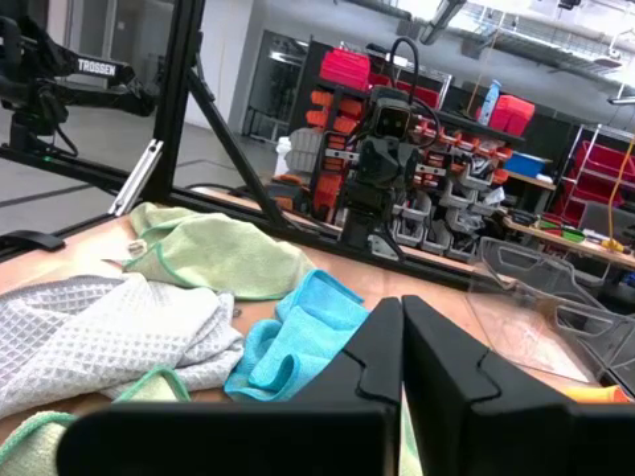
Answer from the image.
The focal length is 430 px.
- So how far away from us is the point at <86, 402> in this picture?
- roughly 31.2cm
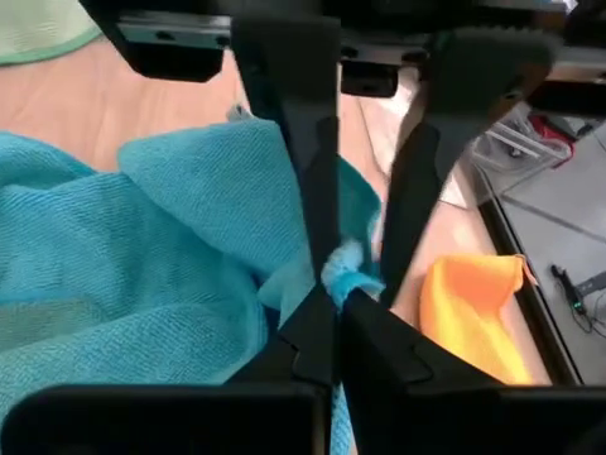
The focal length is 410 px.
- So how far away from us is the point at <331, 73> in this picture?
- roughly 10.9cm
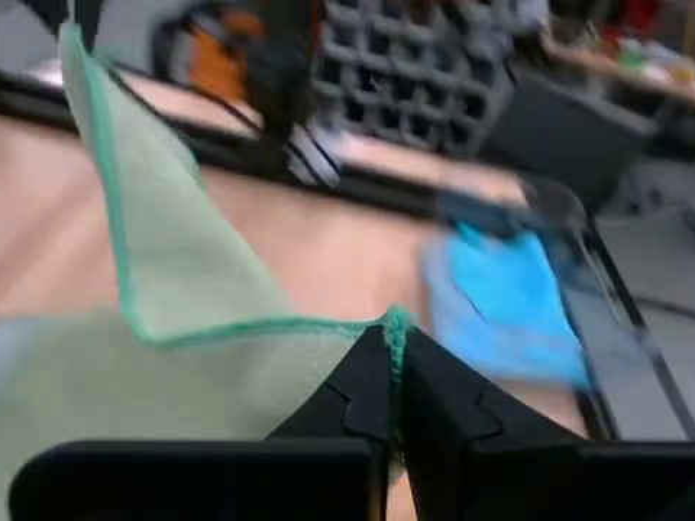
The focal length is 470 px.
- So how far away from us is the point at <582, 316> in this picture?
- roughly 49.3cm
